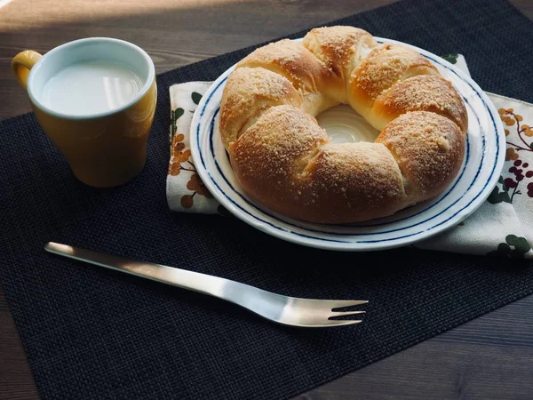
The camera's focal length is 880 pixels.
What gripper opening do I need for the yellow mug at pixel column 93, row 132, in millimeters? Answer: 79mm.
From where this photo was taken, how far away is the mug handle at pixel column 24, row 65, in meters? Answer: 0.564m.
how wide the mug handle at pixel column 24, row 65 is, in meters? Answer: 0.014m.
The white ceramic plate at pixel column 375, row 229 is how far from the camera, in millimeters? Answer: 540mm.
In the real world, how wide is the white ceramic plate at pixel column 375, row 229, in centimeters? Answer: 18.8cm.
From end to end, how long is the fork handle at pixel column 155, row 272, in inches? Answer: 5.0in.
